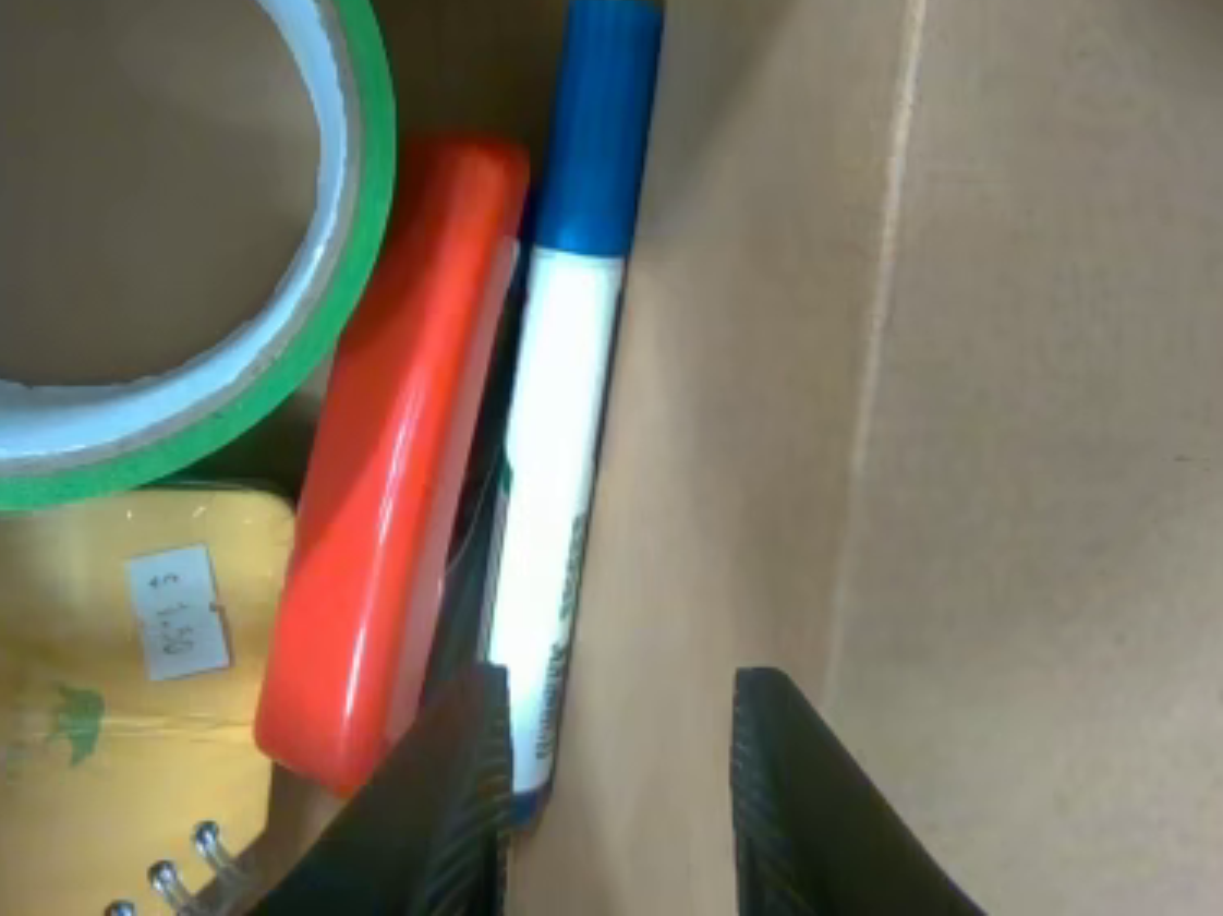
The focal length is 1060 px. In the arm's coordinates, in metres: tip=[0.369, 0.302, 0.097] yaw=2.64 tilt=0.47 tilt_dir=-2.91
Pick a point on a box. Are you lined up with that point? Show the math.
Box: pixel (1162, 207)
Going straight down, the gripper lands at: (458, 502)
Offset right in the image ≈ 0.063 m
Offset up in the image ≈ 0.045 m
Image right, in the arm's axes = (cos(yaw), sin(yaw)) = (cos(2.64), sin(2.64)) = (-0.877, 0.481)
Image up, in the arm's axes = (-sin(yaw), cos(yaw)) = (-0.481, -0.877)
Move = offset right × image right + offset up × image up = 0.063 × (-0.877, 0.481) + 0.045 × (-0.481, -0.877) = (-0.077, -0.009) m
Goal = tip + move = (0.369, 0.302) + (-0.077, -0.009) = (0.292, 0.293) m
Distance to move = √((-0.077)² + (-0.009)²) = 0.078 m
Lined up (within 0.02 m)? 0.078 ≥ 0.02, so no
